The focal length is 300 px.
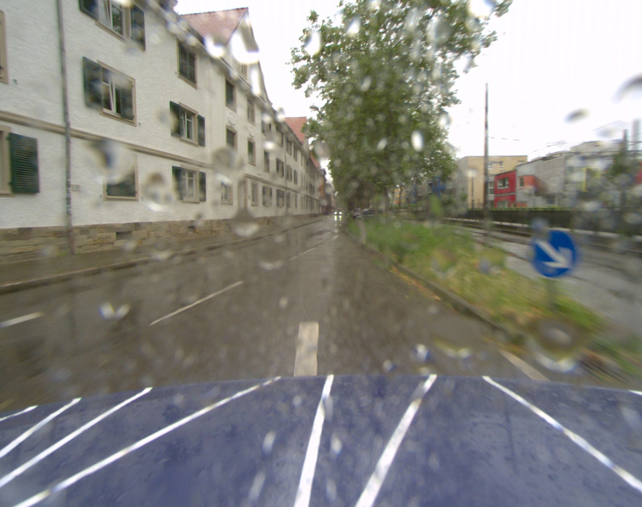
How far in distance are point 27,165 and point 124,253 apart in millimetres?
3567

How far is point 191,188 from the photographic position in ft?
51.8

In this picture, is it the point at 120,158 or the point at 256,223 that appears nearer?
the point at 120,158

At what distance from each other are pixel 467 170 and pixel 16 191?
67938mm

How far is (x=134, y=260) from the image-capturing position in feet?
30.8

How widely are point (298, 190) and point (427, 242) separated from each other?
31.1 m

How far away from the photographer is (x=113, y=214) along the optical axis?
1110 centimetres

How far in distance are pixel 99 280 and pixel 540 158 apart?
1799 inches

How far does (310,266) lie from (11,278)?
6.82 m

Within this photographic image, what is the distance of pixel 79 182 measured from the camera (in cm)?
987

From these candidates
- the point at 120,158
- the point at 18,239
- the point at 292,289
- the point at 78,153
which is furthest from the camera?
the point at 120,158

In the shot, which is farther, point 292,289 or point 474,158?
point 474,158

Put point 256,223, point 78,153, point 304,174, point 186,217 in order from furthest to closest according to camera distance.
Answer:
point 304,174 → point 256,223 → point 186,217 → point 78,153

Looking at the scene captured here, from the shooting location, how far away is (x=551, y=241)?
132 inches

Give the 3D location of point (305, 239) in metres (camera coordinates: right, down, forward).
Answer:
(-0.79, -0.80, 16.55)

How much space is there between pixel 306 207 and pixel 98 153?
119 ft

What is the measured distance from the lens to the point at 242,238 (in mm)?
16150

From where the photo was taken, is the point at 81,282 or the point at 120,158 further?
the point at 120,158

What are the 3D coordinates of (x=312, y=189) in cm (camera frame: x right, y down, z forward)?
(-135, -1189, 5567)

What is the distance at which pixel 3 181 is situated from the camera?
314 inches

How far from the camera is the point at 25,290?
253 inches

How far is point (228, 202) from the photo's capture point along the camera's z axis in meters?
18.9

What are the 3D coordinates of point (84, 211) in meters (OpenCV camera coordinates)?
(-7.66, -1.40, 10.08)
